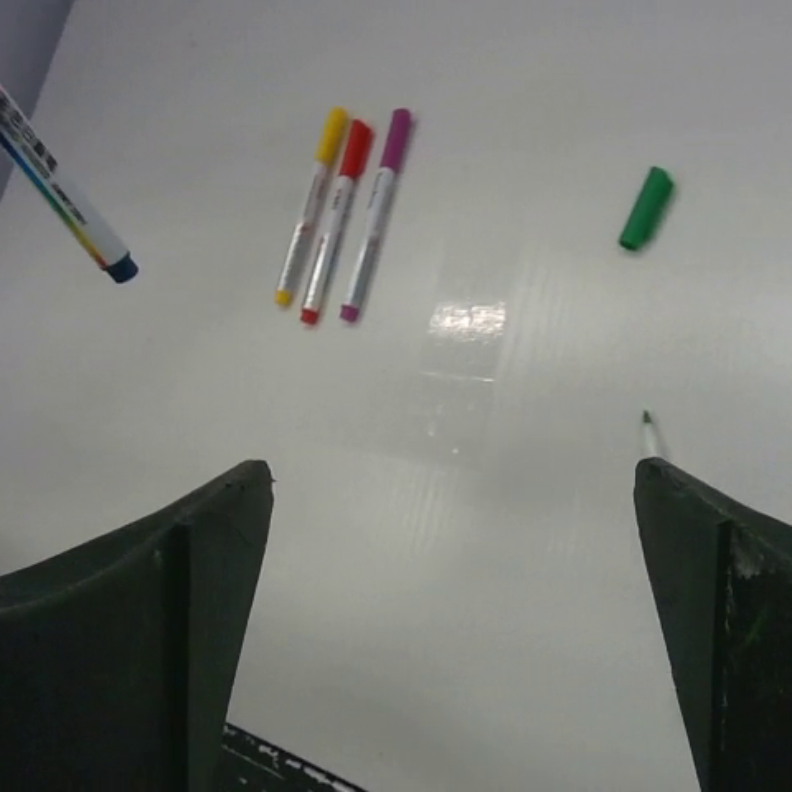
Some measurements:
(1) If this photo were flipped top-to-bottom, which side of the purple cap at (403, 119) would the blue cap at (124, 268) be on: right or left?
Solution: left
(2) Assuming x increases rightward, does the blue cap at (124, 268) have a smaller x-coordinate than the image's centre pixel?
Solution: yes
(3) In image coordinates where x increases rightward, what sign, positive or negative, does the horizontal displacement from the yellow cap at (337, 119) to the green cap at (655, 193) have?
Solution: positive
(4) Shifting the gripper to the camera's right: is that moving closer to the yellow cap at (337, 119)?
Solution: no
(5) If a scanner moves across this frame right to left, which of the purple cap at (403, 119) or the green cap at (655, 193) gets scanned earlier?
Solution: the green cap
